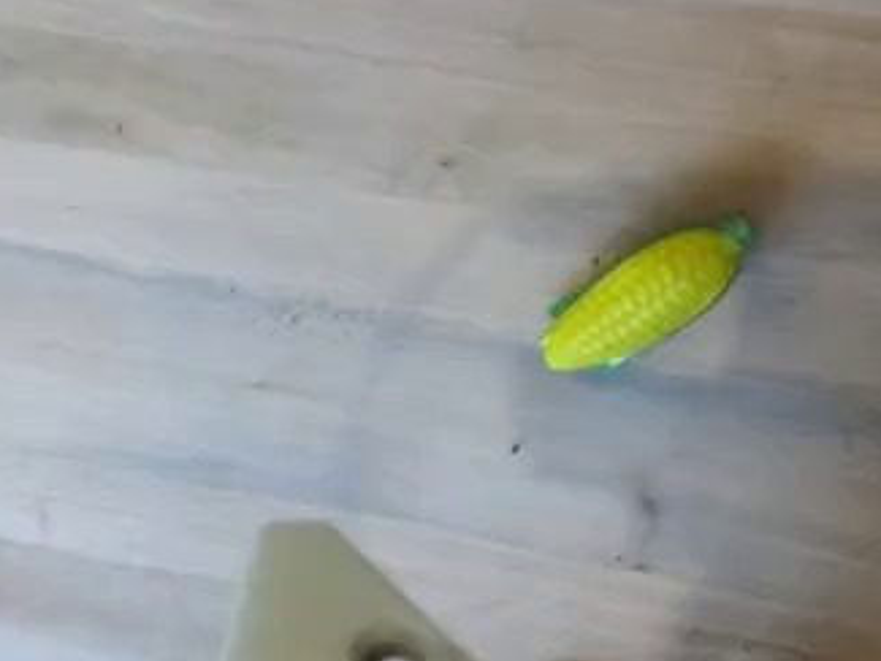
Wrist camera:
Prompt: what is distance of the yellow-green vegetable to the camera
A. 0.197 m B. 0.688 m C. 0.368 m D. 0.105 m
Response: C

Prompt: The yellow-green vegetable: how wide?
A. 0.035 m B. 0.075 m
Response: A

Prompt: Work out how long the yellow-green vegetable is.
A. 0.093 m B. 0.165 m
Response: A

